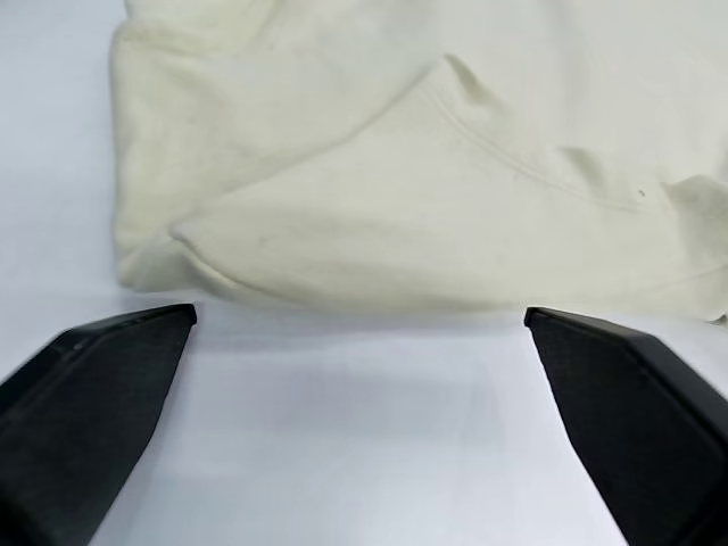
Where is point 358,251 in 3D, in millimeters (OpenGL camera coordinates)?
(-1, 11, -93)

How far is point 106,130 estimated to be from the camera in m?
0.104

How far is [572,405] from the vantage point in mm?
79

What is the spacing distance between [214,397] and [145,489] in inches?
0.98

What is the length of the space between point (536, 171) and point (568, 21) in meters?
0.091

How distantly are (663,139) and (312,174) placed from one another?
153mm

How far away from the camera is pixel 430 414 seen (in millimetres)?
101

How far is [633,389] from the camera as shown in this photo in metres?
0.061

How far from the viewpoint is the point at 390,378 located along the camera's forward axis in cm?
10.3

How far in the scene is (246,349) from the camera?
0.319 feet

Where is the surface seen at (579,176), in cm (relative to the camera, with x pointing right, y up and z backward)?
(8.1, 4.3, -12.8)

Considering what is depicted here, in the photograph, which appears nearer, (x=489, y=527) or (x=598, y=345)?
(x=598, y=345)

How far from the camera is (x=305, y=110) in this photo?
113 millimetres

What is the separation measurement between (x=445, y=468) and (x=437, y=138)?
105mm

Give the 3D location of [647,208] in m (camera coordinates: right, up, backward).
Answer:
(0.105, 0.031, -0.127)

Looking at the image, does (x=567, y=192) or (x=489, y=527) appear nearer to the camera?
(x=489, y=527)

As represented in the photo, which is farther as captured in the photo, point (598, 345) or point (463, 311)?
point (463, 311)

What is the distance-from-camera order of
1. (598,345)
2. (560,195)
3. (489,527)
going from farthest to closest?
(560,195)
(489,527)
(598,345)

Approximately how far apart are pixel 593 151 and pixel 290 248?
12.4cm

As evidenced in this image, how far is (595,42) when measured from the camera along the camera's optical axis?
0.513 ft

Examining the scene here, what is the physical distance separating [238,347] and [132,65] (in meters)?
0.092

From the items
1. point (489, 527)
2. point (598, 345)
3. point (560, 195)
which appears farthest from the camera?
point (560, 195)

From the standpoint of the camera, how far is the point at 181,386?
3.63 inches
